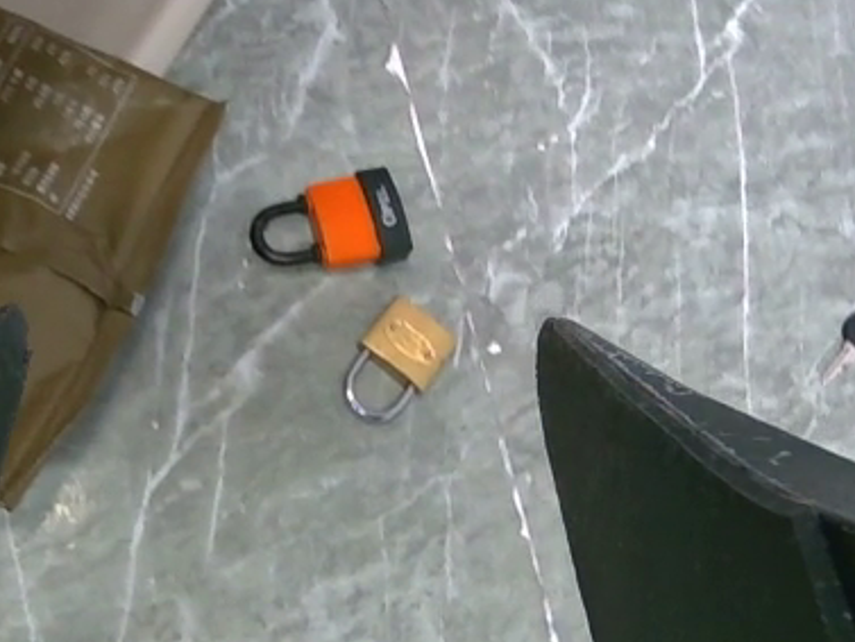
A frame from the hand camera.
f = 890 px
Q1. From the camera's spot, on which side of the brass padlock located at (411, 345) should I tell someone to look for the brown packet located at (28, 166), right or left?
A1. left

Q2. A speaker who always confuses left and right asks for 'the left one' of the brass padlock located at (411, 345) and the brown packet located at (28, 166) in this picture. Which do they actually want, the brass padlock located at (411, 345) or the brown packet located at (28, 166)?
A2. the brass padlock

